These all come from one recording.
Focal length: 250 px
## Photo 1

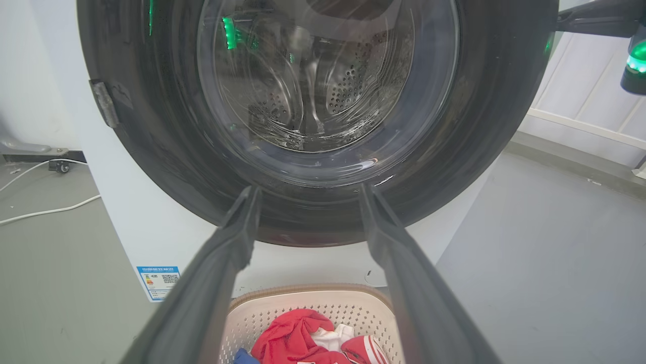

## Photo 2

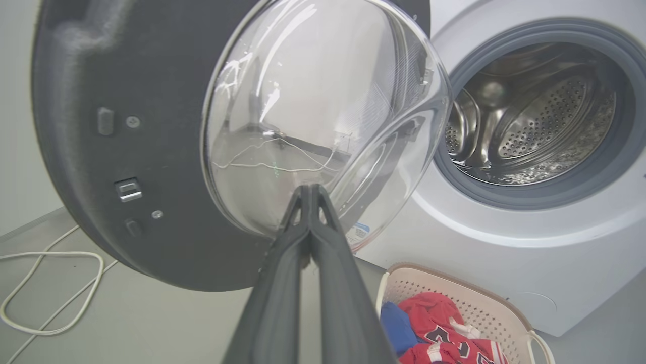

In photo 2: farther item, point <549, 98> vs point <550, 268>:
point <549, 98>
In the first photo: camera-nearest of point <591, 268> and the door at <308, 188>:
the door at <308, 188>
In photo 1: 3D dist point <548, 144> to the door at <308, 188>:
1.819 metres
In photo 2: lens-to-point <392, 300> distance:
0.614 metres
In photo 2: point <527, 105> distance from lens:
0.699 metres
